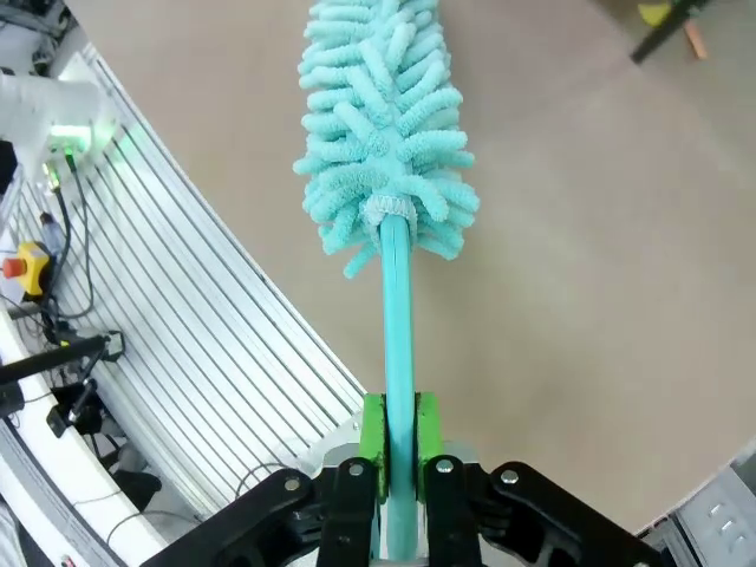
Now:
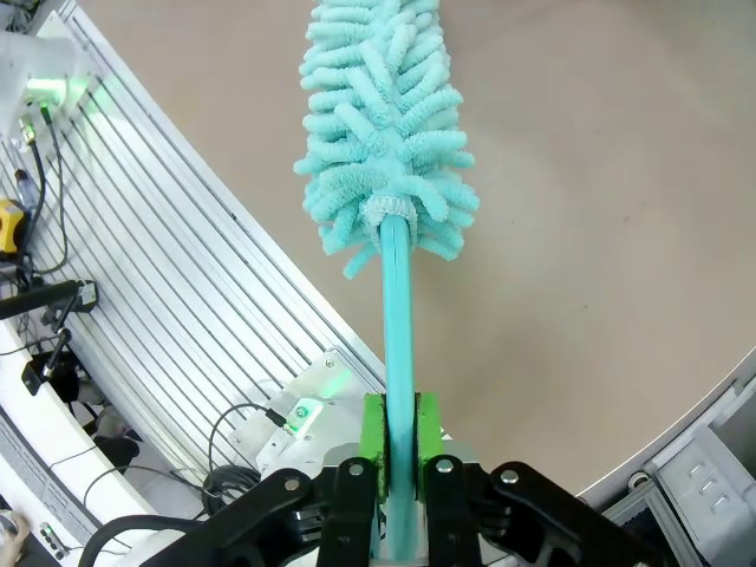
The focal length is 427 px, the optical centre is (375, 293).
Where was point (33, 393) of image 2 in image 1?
[58, 436]
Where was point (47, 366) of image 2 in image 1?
[73, 412]
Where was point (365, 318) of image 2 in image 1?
hidden
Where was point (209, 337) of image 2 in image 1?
[237, 394]
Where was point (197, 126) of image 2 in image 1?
[226, 197]
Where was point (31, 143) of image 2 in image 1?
[55, 190]
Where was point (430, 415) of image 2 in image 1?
on the gripper
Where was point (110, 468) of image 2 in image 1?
[135, 512]
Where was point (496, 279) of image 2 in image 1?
[527, 363]
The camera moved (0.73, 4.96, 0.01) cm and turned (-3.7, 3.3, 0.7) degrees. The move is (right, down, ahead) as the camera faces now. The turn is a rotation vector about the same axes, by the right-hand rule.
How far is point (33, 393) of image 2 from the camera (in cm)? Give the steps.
Match in image 1: (58, 436)
Lens distortion: too large to triangulate
Depth by eye ≈ 56.3 cm
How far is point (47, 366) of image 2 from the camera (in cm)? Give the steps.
Match in image 1: (73, 412)
Lens distortion: too large to triangulate
Depth by eye ≈ 55.5 cm
